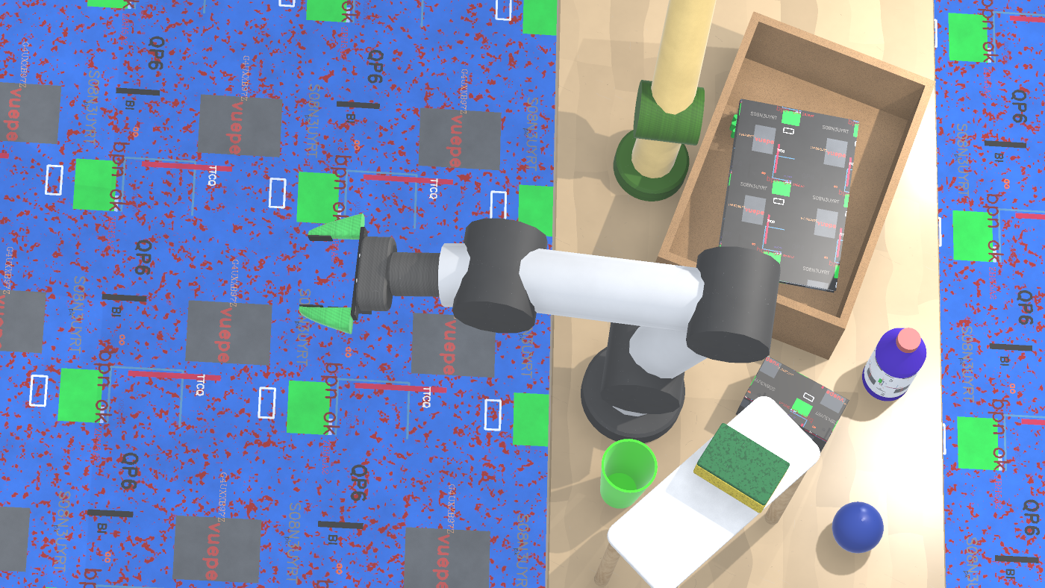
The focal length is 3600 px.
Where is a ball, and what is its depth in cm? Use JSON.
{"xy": [858, 527], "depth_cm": 461.8}
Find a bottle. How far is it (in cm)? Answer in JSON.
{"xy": [894, 363], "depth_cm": 464.5}
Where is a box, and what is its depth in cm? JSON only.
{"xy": [798, 399], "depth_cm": 466.1}
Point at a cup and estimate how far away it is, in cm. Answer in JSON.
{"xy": [626, 472], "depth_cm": 467.1}
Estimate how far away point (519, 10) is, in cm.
574.8
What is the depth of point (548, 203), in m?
5.636
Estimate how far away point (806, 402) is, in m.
4.660
